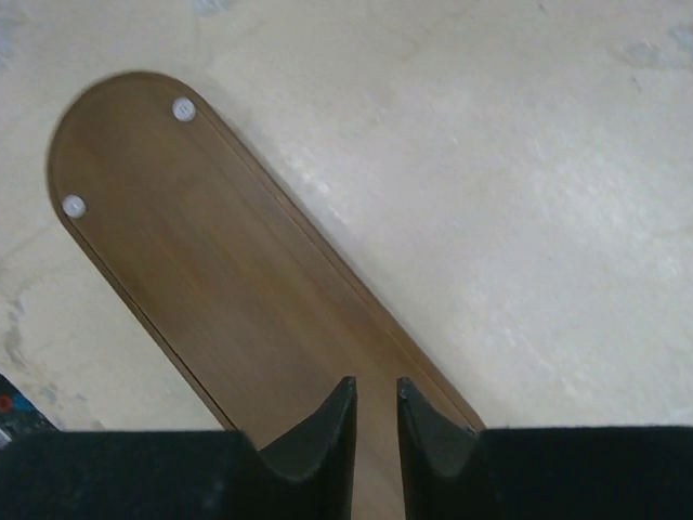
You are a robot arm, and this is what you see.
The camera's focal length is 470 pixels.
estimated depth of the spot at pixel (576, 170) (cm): 24.0
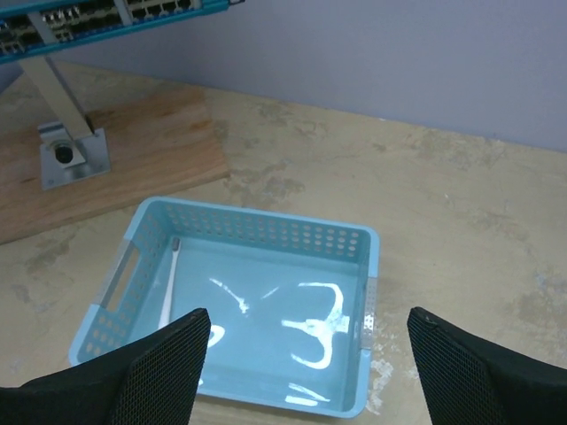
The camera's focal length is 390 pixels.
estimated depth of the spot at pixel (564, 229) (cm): 52.7
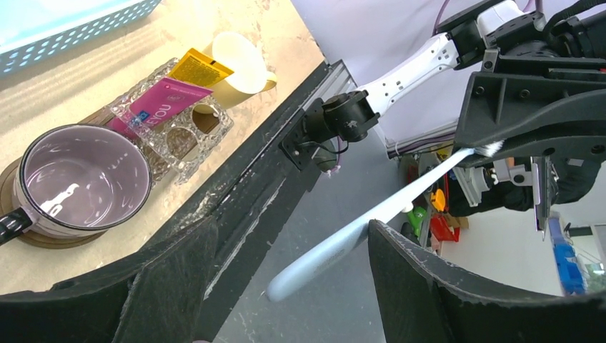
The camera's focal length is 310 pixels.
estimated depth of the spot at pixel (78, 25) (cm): 29.3
